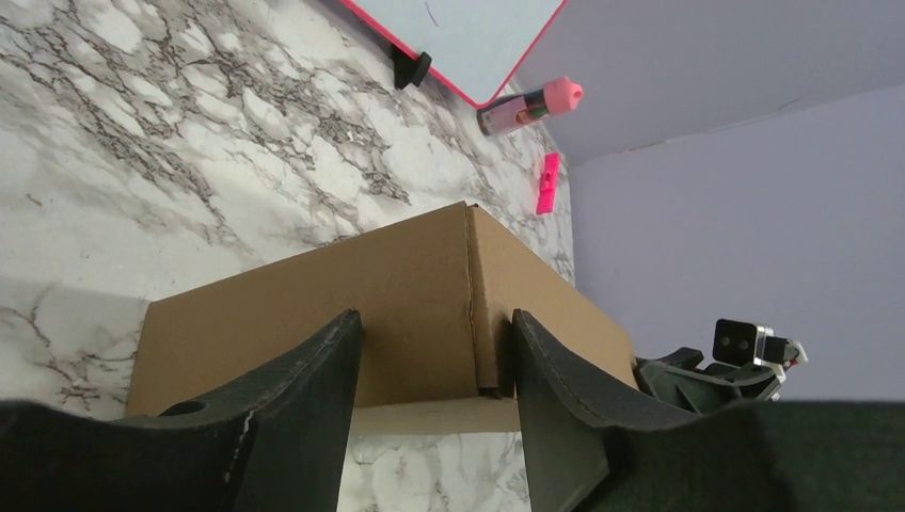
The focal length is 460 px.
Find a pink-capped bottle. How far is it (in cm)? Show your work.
Pixel: (517, 111)
Edge pixels: (478, 124), (582, 88)
Size in the image = √((582 - 478)² + (124 - 88)²) = 110 px
Physical size ≈ 13.7 cm
Depth = focal length × physical size / size in the image = 460 × 13.7 / 110 = 57.3 cm
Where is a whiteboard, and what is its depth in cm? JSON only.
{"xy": [476, 34], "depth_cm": 46.6}
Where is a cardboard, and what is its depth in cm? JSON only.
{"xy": [434, 274], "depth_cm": 14.2}
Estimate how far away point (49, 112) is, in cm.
20.3
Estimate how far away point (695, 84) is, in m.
0.786
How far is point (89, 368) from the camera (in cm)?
20.1
